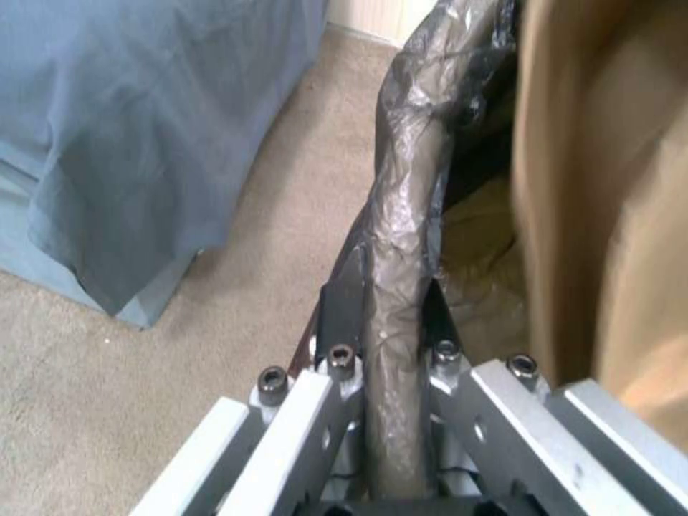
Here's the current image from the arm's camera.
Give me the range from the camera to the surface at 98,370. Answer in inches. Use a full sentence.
In this image, the depth of the surface at 98,370 is roughly 17.1 inches.
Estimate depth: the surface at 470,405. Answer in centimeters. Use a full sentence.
Looking through the camera, the surface at 470,405 is about 8.9 centimeters away.
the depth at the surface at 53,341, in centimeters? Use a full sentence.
In this image, the depth of the surface at 53,341 is roughly 44.5 centimeters.
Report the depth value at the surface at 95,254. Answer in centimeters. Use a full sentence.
Along the camera's viewing axis, the surface at 95,254 is 28.8 centimeters out.
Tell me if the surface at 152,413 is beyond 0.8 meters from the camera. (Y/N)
N.
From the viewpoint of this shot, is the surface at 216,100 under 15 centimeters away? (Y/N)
N.
